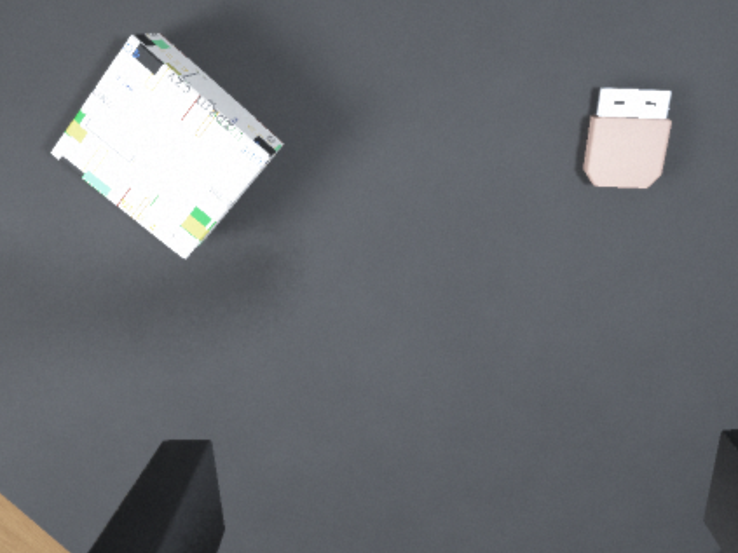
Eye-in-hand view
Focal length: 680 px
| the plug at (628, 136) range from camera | 284 millimeters. |
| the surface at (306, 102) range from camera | 299 millimeters. |
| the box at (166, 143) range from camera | 279 millimeters. |
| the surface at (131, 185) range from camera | 286 millimeters. |
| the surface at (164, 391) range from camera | 356 millimeters. |
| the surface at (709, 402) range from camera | 335 millimeters. |
